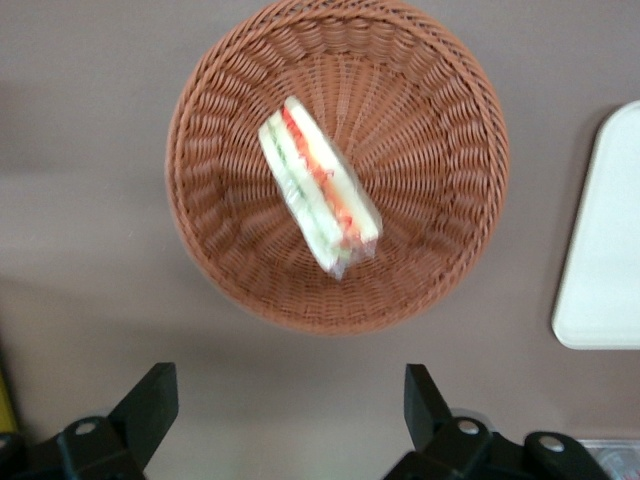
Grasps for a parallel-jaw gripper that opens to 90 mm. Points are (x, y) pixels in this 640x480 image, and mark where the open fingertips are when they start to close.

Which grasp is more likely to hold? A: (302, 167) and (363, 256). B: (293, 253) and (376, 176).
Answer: B

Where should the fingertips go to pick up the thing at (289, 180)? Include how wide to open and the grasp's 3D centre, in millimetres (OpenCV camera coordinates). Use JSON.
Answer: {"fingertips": [[279, 210], [389, 217]], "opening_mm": 83, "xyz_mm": [9, -24, 294]}

